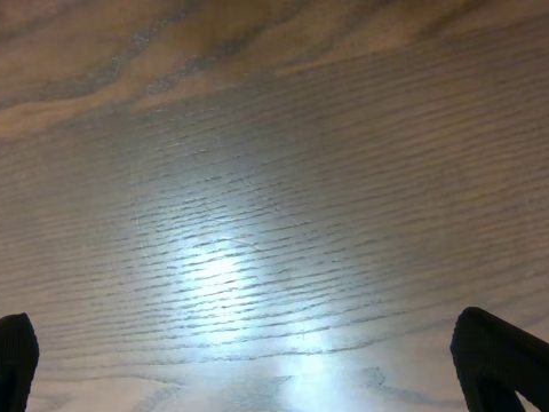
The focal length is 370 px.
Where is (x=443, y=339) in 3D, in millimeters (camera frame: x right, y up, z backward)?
(99, -78, -223)

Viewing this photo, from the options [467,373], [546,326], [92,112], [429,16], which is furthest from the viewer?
[546,326]

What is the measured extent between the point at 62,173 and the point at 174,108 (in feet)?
0.25

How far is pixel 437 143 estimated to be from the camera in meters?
0.18

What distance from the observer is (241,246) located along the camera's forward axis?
0.690 ft

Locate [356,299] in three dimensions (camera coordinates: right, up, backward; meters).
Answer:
(0.047, -0.054, -0.217)

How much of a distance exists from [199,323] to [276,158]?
115mm

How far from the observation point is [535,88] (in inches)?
6.87

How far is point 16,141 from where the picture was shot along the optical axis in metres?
0.20

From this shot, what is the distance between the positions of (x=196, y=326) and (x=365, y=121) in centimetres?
15.7

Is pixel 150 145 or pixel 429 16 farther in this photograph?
pixel 150 145

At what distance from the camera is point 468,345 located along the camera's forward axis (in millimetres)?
84

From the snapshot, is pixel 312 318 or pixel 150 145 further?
pixel 312 318

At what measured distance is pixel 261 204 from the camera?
0.659ft

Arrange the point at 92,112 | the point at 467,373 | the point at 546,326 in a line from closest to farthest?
1. the point at 467,373
2. the point at 92,112
3. the point at 546,326

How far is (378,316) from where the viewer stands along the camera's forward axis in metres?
0.22

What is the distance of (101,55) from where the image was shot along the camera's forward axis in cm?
18.0

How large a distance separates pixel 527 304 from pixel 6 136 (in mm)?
304

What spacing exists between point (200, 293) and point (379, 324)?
107 millimetres

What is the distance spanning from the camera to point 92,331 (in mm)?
238

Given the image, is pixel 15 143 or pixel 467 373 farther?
pixel 15 143

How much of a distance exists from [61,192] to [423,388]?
0.816 feet

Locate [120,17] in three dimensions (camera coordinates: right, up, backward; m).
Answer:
(-0.074, 0.091, -0.173)
